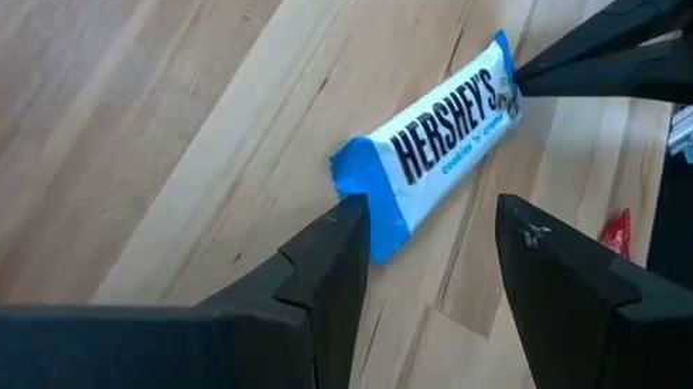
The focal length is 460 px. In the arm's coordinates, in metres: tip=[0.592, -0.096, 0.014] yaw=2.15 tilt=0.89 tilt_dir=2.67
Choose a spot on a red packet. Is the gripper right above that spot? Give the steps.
Red packet: at (614, 227)
Going straight down, the gripper lands at: (390, 213)
Gap right in the image ~ 0.189 m
Gap up in the image ~ -0.024 m
Image right, in the arm's axes = (cos(yaw), sin(yaw)) = (cos(2.15), sin(2.15)) = (-0.547, 0.837)
Image up, in the arm's axes = (-sin(yaw), cos(yaw)) = (-0.837, -0.547)
Move = gap right * image right + gap up * image up = 0.189 * (-0.547, 0.837) + (-0.024) * (-0.837, -0.547) = (-0.083, 0.171) m
New position = tip + move = (0.592, -0.096) + (-0.083, 0.171) = (0.509, 0.075) m
Length of the move = sqrt((-0.083)**2 + 0.171**2) = 0.190 m
Lined up (within 0.02 m)? 0.190 >= 0.02, so no
